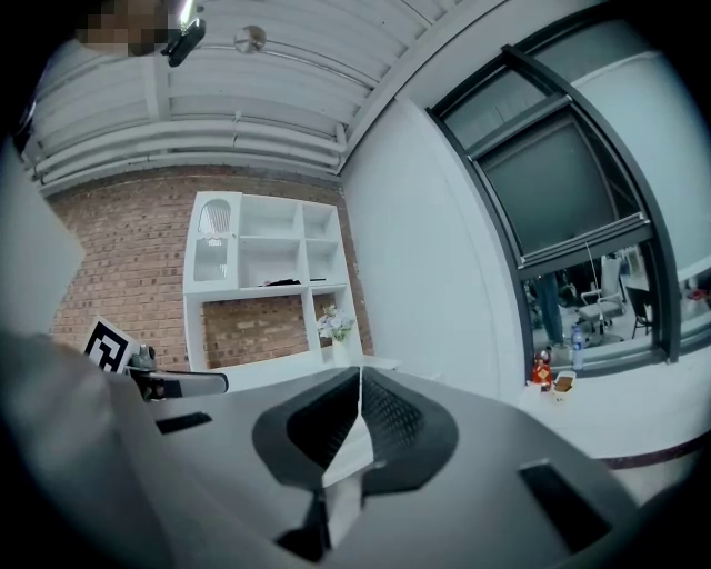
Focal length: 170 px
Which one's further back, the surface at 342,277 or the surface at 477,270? the surface at 342,277
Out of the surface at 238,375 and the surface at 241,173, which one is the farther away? the surface at 241,173
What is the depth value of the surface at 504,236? about 29.9 inches
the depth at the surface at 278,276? about 45.6 inches
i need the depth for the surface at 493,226 about 29.7 inches
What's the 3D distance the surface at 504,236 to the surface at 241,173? about 83.6 inches
